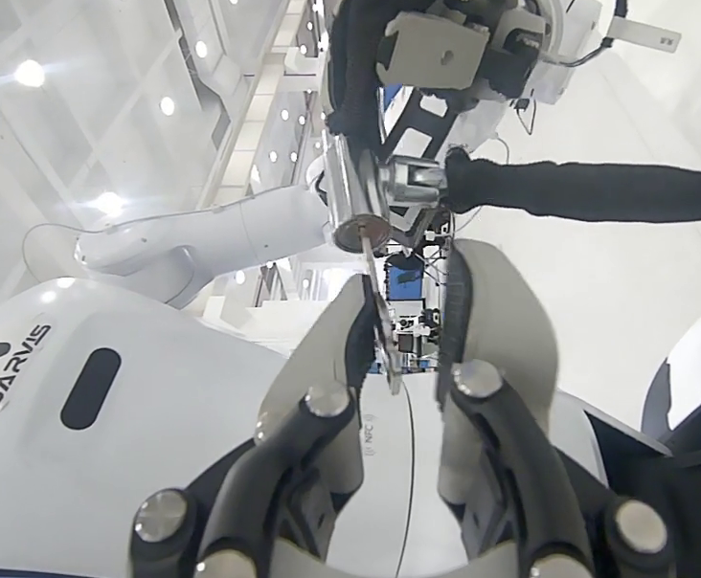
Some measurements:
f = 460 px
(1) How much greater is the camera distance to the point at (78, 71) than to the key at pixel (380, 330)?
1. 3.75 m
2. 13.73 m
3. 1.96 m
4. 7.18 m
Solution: 1.
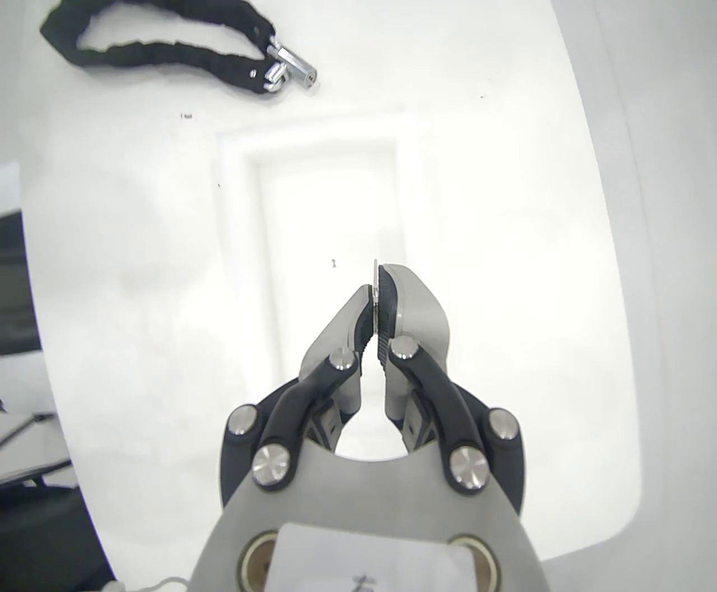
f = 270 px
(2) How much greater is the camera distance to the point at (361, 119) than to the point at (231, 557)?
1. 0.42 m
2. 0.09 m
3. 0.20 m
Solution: 3.
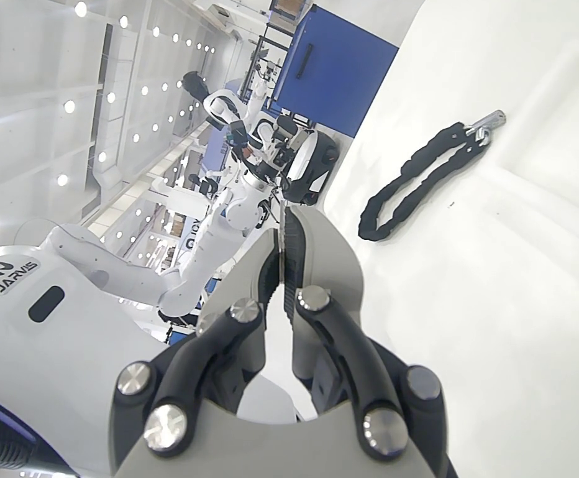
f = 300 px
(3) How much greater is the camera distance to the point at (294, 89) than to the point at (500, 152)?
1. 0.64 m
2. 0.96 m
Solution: 2.
